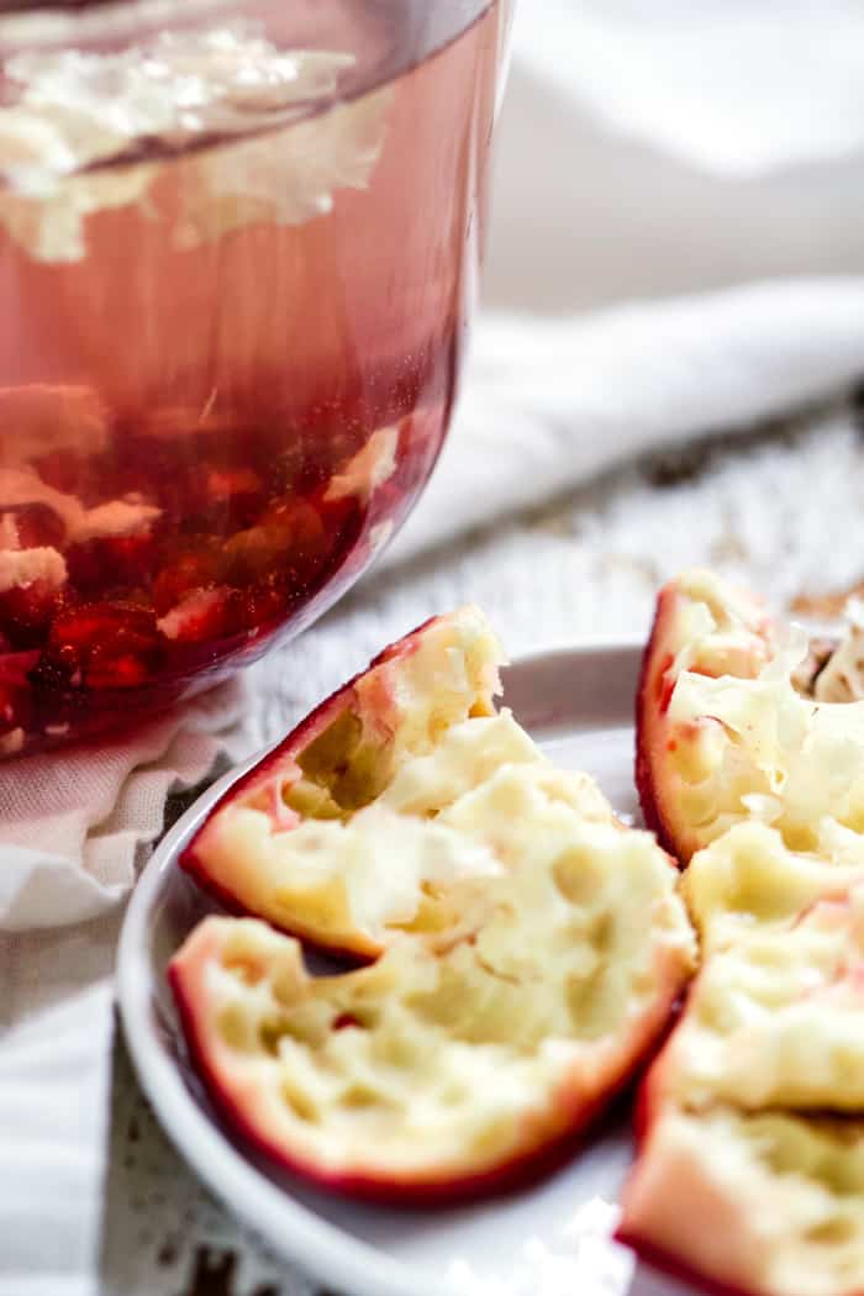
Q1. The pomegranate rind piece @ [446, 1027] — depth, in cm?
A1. 36.9 centimetres

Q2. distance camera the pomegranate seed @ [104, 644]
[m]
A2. 0.407 metres

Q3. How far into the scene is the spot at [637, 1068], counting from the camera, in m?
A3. 0.362 metres

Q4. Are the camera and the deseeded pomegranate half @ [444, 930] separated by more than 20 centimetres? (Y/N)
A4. Y

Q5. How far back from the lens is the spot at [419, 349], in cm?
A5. 41.8 centimetres

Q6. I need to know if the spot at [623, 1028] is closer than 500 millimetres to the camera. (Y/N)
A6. Y

